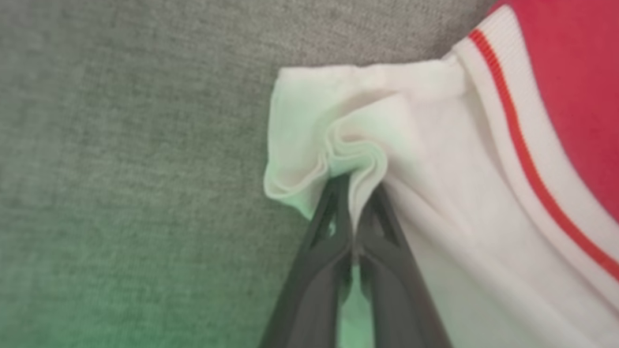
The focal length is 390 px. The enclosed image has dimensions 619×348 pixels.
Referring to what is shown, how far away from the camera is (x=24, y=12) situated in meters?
0.08

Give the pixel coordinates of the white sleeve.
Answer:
(408, 165)

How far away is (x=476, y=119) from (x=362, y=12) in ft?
0.14

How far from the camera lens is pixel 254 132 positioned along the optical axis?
3.55 inches

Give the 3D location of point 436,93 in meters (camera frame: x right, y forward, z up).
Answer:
(0.034, 0.099, 0.022)

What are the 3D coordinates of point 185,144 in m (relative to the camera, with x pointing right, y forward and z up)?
(-0.026, 0.088, 0.007)

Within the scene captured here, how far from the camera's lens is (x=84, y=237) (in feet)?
0.28

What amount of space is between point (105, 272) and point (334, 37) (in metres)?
0.07

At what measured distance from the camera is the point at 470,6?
0.324ft

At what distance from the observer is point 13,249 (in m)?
0.08

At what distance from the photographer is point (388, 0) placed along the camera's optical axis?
0.310 feet

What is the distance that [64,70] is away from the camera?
0.08 m

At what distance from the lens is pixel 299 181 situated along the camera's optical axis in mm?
93

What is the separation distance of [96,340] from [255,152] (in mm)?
51

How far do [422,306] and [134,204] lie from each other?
6.2cm
